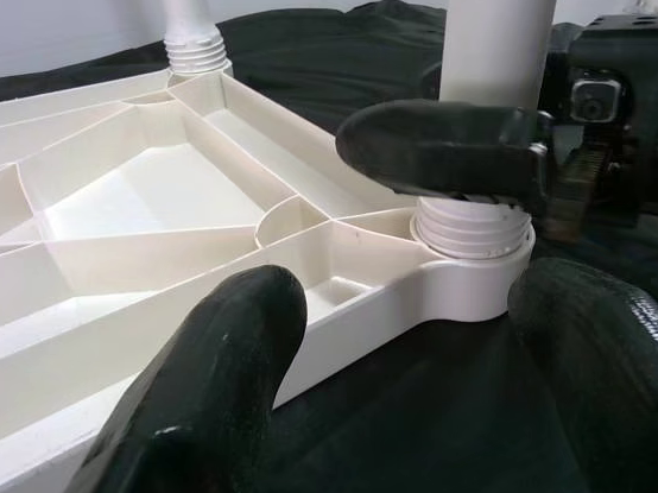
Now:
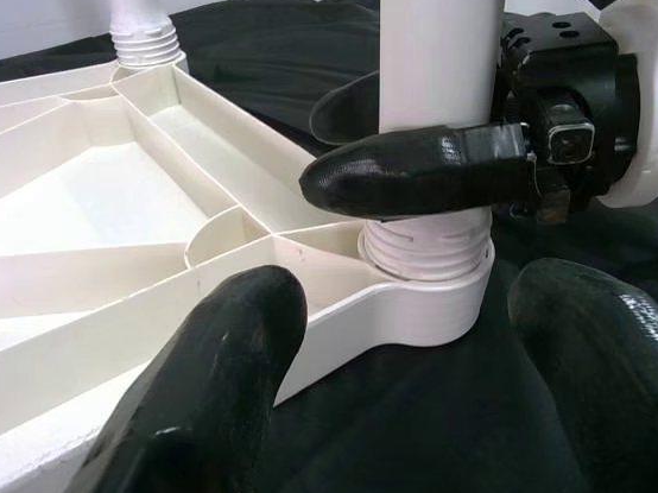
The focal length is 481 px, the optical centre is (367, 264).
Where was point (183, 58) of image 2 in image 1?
[229, 66]
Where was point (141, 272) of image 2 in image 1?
[212, 253]
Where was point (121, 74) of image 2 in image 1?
[175, 80]
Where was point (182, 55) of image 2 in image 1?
[228, 63]
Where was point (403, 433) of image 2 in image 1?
[452, 399]
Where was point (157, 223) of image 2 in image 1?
[215, 215]
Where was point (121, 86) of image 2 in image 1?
[176, 91]
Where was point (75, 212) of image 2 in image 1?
[140, 205]
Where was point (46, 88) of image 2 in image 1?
[108, 94]
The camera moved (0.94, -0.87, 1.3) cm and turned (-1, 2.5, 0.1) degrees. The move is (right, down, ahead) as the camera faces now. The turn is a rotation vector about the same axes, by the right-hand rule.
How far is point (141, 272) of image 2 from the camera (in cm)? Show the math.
In image 1: (212, 253)
Lens distortion: small
With the camera's turn undone = (212, 253) rotated by (1, -2.5, -0.1) degrees = (188, 245)
Shift in x = 188 - 141 = 47 px
Pixels from centre = 188 - 367 = -179 px
Depth = (focal length * move right - pixels from centre * move ahead) / shift = (481 * 0.94 - (-179) * 1.3) / 47 = (452.14 - (-232.7)) / 47 = 684.84 / 47 = 14.6 cm
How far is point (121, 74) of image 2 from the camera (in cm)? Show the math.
In image 1: (175, 80)
Lens distortion: small
With the camera's turn undone = (175, 80) rotated by (1, -2.5, -0.1) degrees = (148, 67)
Shift in x = 148 - 121 = 27 px
Pixels from centre = 148 - 367 = -219 px
Depth = (focal length * move right - pixels from centre * move ahead) / shift = (481 * 0.94 - (-219) * 1.3) / 27 = (452.14 - (-284.7)) / 27 = 736.84 / 27 = 27.3 cm
